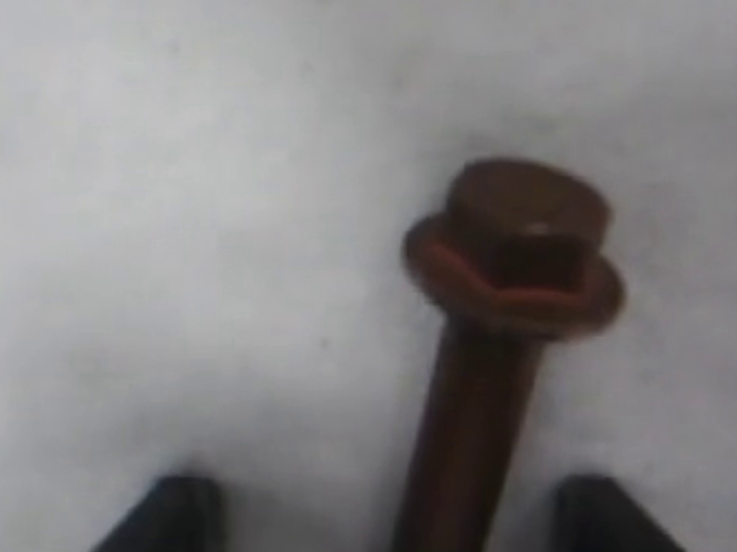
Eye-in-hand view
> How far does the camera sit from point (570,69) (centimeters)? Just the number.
9.9
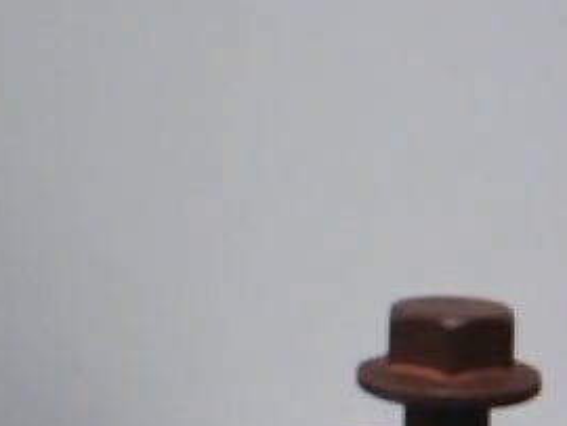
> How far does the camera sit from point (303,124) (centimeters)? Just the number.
80.6
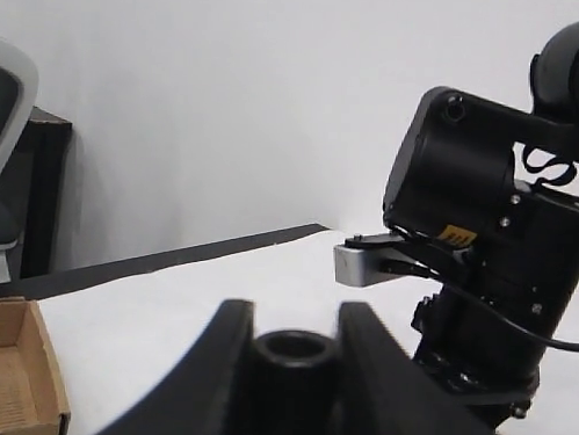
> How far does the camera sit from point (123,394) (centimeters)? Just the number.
44.8
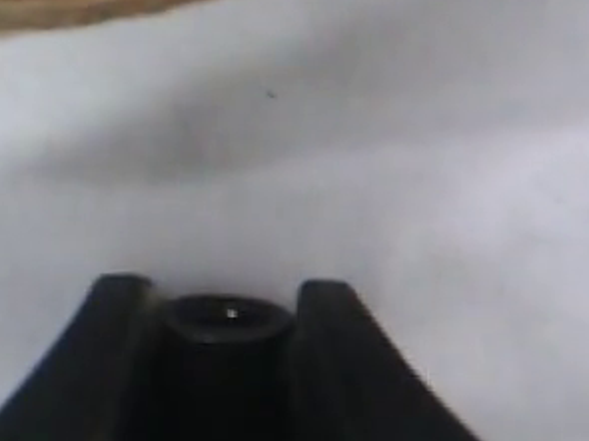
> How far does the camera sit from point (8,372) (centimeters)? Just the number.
12.3
